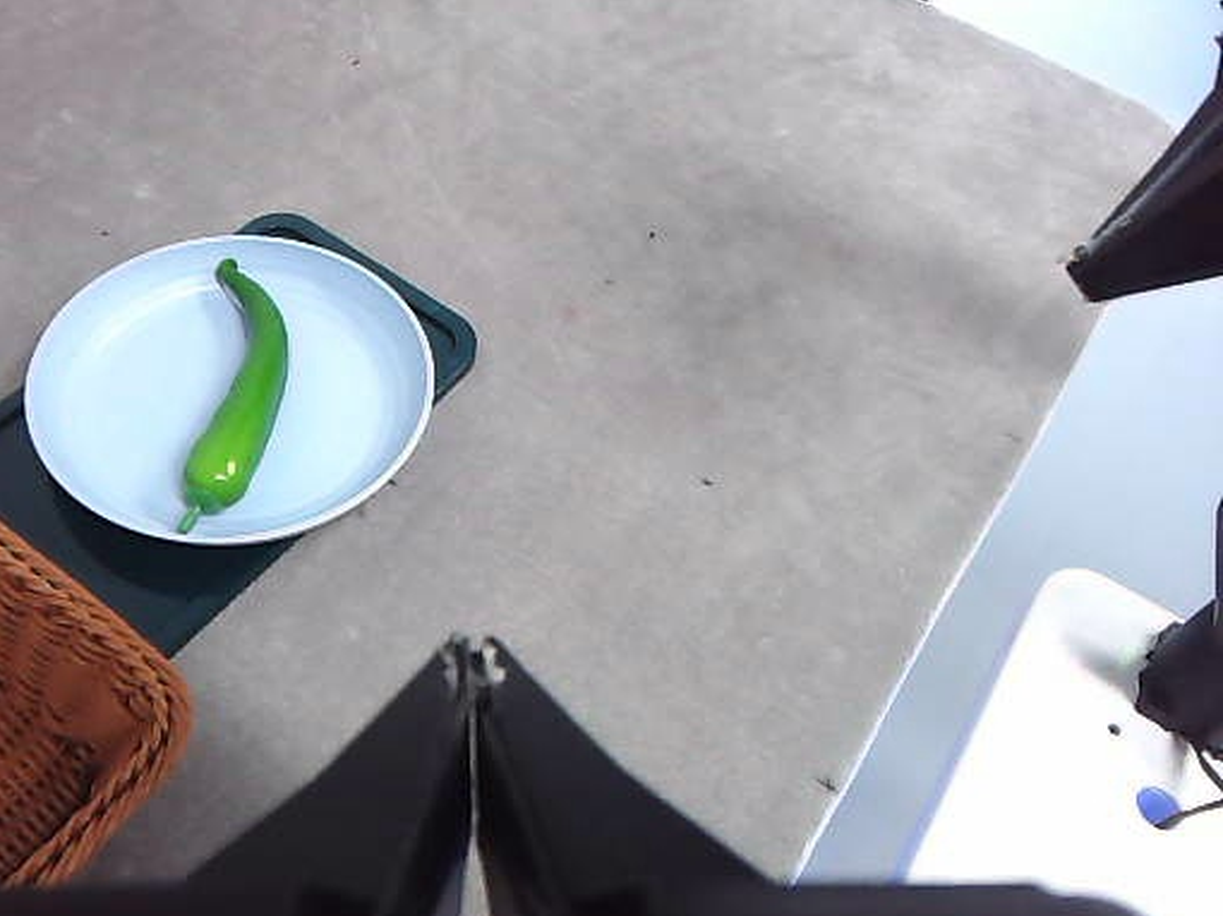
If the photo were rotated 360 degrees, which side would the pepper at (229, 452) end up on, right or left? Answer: Left.
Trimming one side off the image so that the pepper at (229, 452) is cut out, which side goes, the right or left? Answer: Left.
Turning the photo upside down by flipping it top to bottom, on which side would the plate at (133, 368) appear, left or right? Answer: Left.
